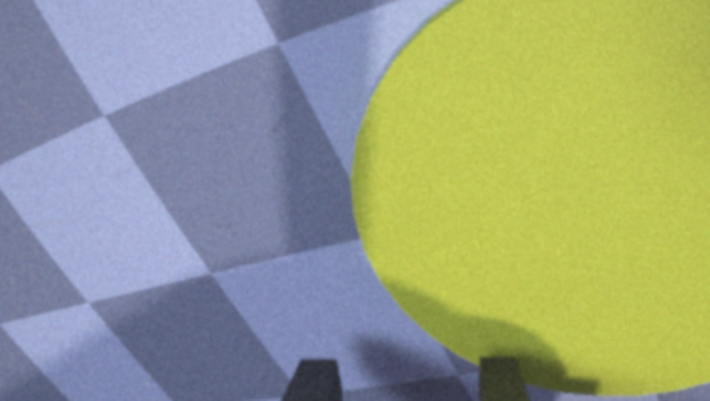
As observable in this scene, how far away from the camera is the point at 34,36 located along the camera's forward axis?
0.405 ft

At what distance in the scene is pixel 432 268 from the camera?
0.420 ft

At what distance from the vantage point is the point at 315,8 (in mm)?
108

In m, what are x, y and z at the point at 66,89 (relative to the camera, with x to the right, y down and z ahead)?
(-0.054, -0.021, 0.129)

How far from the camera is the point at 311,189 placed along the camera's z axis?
12.9cm

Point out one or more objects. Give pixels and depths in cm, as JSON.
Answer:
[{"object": "coaster", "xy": [618, 172], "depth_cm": 10.7}]

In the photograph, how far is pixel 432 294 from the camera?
0.132m

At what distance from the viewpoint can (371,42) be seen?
0.109 metres

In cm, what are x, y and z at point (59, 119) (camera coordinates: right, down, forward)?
(-5.8, -1.6, 13.4)

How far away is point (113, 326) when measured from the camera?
17.0 cm

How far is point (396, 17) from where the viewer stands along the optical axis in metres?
0.106
